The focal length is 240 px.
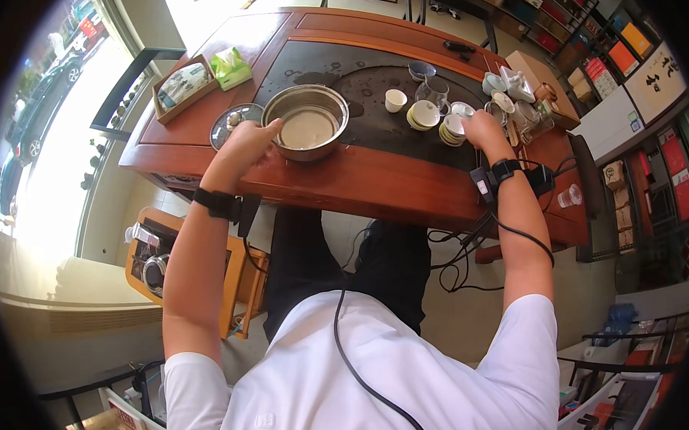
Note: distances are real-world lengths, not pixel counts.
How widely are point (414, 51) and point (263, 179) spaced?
2.175 ft

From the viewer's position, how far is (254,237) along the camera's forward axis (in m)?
1.049

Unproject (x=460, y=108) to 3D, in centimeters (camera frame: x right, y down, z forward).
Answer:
(30.7, -28.7, 52.8)

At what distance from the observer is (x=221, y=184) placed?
11.90 inches

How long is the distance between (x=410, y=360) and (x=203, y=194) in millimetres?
352

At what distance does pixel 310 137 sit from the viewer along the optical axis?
472 millimetres

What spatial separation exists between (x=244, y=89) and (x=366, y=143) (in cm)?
38.1

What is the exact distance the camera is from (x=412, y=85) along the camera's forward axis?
60.8 centimetres

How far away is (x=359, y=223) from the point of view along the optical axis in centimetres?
126.5

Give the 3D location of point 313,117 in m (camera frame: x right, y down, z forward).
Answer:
(-0.067, -0.206, 0.470)

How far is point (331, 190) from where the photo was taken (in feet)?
1.742

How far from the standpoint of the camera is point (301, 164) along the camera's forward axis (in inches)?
20.05

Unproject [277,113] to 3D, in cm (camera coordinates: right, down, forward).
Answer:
(-14.0, -21.3, 44.8)

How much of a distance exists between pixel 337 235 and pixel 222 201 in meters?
0.905

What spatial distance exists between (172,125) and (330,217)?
0.858m

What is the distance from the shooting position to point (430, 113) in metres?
0.500

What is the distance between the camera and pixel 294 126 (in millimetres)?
463

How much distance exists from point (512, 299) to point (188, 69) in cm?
97.9
